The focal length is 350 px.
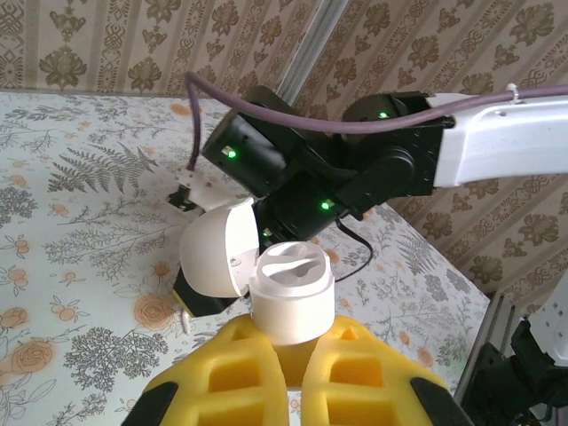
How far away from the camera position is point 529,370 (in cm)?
44.3

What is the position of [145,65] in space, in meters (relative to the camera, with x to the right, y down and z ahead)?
(-0.266, -0.278, 0.642)

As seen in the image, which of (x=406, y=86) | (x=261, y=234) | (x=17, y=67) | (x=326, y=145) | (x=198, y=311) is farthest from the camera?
(x=406, y=86)

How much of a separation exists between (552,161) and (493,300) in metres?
0.578

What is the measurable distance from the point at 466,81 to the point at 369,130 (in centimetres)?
62.6

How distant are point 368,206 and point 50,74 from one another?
56.3 cm

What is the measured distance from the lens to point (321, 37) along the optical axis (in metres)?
0.879

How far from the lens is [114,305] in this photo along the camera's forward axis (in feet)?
1.128

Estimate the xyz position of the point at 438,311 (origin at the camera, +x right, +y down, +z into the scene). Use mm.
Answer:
(266, 172, 602)

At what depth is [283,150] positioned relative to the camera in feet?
0.855

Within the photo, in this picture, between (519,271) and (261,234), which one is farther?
(519,271)

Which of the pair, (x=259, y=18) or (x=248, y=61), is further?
(x=248, y=61)

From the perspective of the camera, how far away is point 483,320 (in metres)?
0.651

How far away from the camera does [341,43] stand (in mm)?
864

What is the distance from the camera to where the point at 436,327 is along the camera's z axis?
0.566 m

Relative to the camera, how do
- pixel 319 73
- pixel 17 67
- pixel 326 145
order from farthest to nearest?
pixel 319 73
pixel 17 67
pixel 326 145

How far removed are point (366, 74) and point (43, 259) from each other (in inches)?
30.26

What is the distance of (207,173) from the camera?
1.862ft

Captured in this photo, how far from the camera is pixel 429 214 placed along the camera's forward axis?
82.1cm

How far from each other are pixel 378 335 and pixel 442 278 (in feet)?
0.897

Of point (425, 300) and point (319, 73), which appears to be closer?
point (425, 300)

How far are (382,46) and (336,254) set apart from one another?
529 millimetres

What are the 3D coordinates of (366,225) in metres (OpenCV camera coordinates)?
(0.161, 0.025, 0.697)
